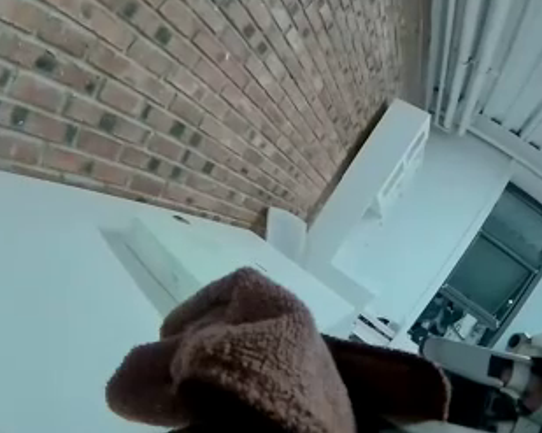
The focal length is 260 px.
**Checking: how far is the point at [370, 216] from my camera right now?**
2.015 m or so.

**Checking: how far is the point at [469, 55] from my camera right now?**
1.508 m or so.

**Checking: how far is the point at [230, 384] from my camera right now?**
0.065 m or so.

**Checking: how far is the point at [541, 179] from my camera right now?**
1.990 m or so.

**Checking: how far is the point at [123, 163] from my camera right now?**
0.701 m or so.

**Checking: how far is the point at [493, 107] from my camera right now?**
2.126 m or so.

